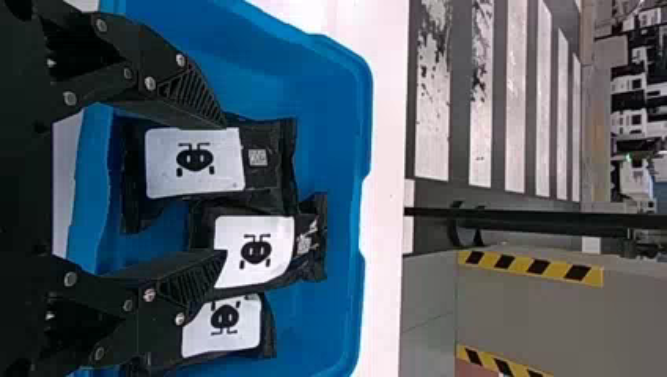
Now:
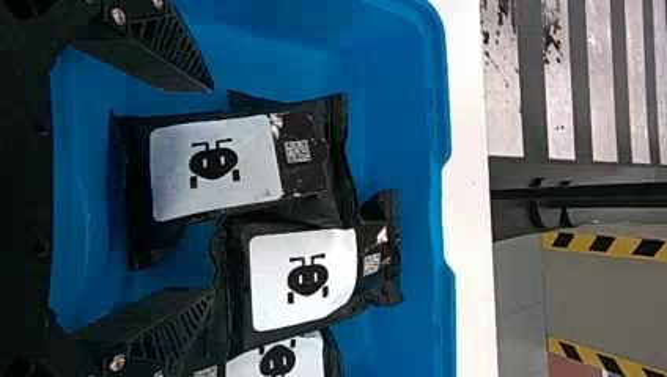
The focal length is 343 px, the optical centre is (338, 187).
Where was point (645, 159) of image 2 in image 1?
[546, 193]
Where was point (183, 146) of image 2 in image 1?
[172, 145]
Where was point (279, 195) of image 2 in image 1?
[242, 187]
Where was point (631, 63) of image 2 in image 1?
[539, 110]
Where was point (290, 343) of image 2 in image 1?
[235, 304]
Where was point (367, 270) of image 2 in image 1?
[300, 250]
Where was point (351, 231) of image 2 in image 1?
[291, 219]
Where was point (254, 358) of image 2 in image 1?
[206, 312]
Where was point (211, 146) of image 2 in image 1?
[193, 147]
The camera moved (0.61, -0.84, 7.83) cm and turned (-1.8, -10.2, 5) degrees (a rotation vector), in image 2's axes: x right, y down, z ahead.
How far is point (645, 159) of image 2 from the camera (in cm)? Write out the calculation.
Match in image 1: (546, 193)
Lens distortion: small
Without the rotation = (546, 193) rotated by (1.8, 10.2, -5) degrees = (640, 159)
Parallax in x = 640 - 645 = -5 px, too small to triangulate
Depth: about 330.4 cm
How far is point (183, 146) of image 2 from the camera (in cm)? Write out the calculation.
Match in image 1: (172, 145)
Lens distortion: small
Without the rotation = (172, 145) rotated by (1.8, 10.2, -5) degrees = (238, 148)
Parallax in x = 238 - 183 = 55 px
Pixels from centre = 238 - 338 = -100 px
Depth = (focal length * move right - pixels from centre * move ahead) / parallax = (343 * 0.61 - (-100) * 7.83) / 55 = (209.23 - (-783)) / 55 = 992.23 / 55 = 18.0 cm
